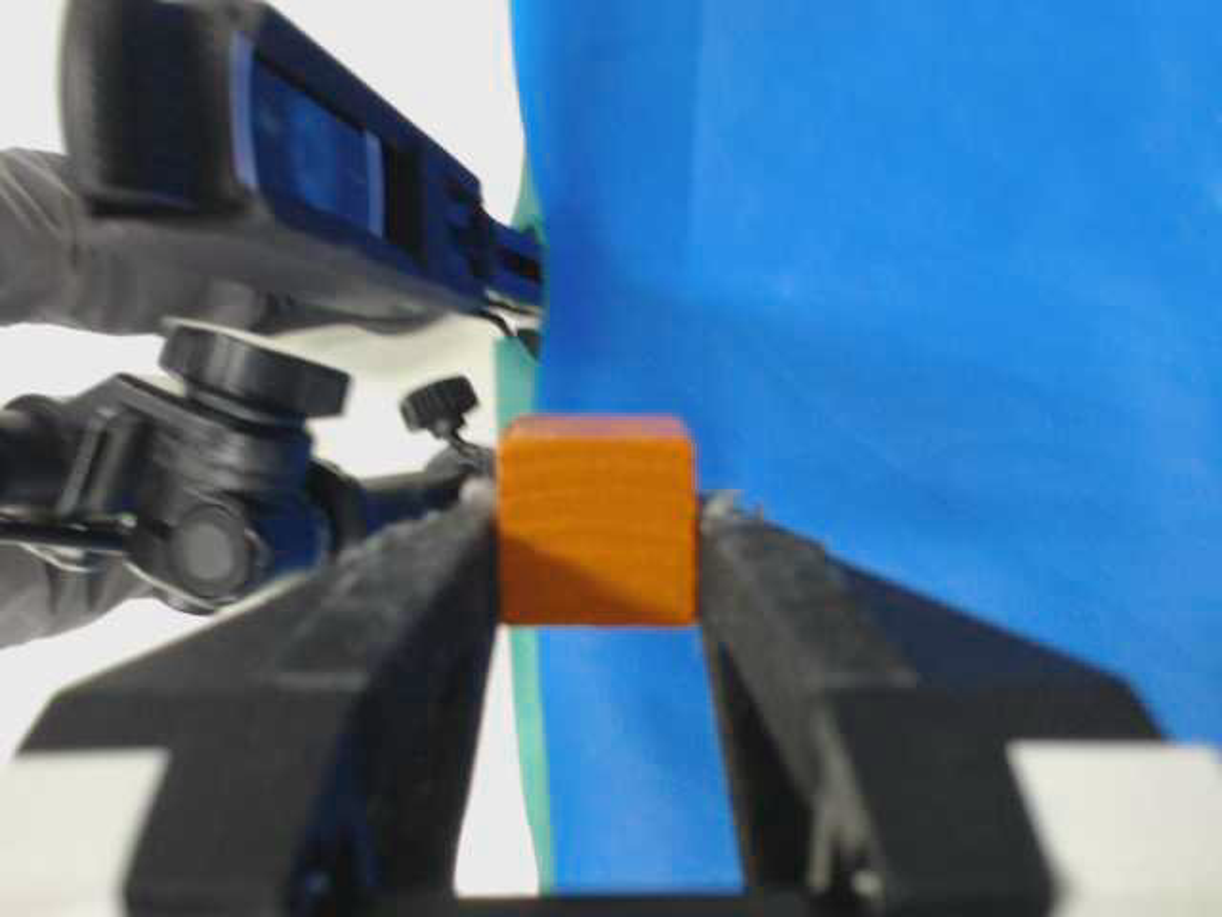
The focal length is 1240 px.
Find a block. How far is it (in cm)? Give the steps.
Position in the image: (596, 522)
Opposite edges: (497, 520), (697, 520)
Size in pixels = 697 − 497 = 200 px
Actual size ≈ 2.4 cm
Depth = focal length × actual size ÷ size in pixels = 1240 × 2.4 ÷ 200 = 14.9 cm
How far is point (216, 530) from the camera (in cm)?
26.9
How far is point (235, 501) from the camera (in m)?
0.27
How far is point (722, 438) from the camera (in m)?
0.40
